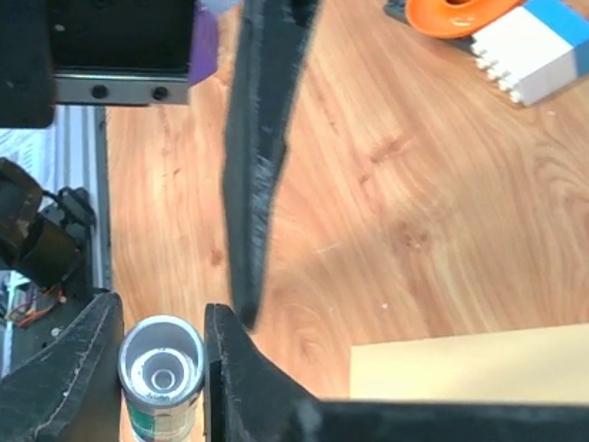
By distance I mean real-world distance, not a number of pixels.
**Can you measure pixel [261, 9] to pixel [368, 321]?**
0.327 metres

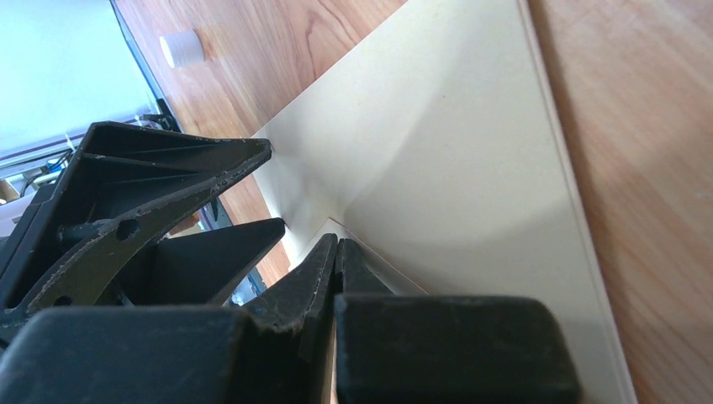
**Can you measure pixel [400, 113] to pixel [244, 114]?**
0.147 metres

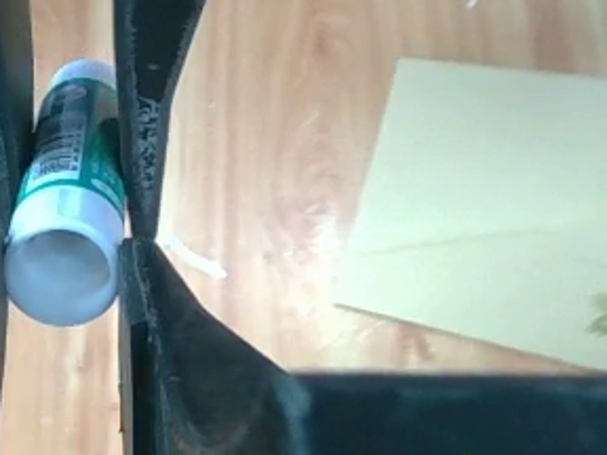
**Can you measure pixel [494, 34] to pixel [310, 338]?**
0.147 metres

